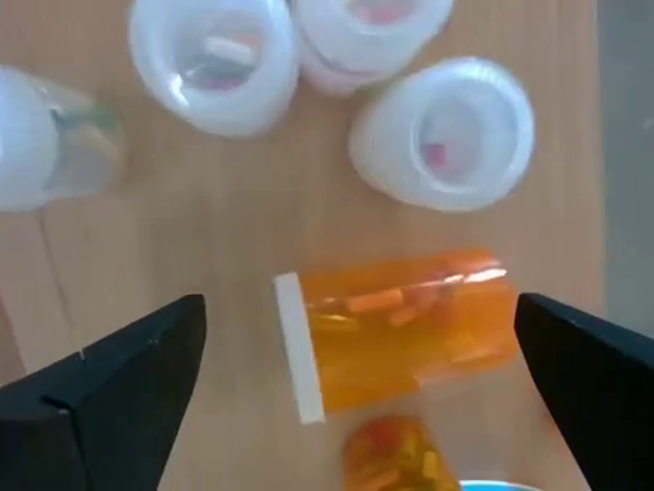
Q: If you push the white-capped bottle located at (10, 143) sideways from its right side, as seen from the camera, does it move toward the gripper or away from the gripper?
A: Away from the gripper.
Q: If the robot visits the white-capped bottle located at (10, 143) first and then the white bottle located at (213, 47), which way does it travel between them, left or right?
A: Right.
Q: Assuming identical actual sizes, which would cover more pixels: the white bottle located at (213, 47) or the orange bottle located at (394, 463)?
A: The white bottle.
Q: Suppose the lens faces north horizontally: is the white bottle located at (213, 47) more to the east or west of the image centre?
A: West.
